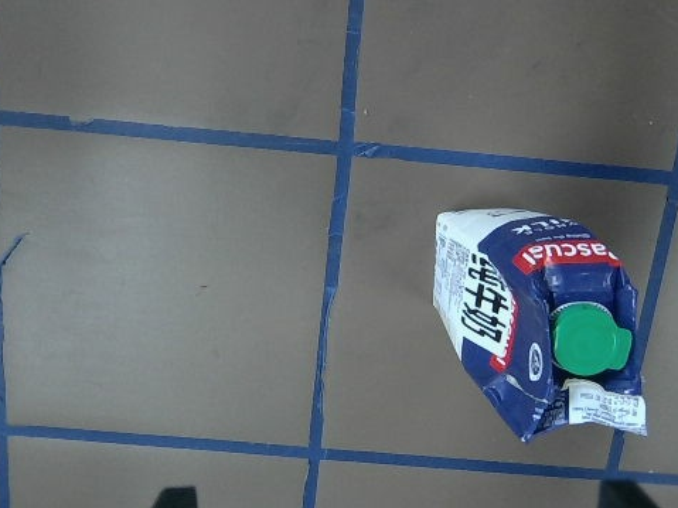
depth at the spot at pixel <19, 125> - 45.7 centimetres
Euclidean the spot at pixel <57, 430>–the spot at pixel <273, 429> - 16.8 centimetres
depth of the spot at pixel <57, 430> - 51.3 centimetres
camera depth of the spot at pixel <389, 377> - 50.2 centimetres
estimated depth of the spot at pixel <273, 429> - 51.3 centimetres
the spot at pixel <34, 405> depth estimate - 50.8 centimetres
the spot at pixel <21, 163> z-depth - 46.3 centimetres
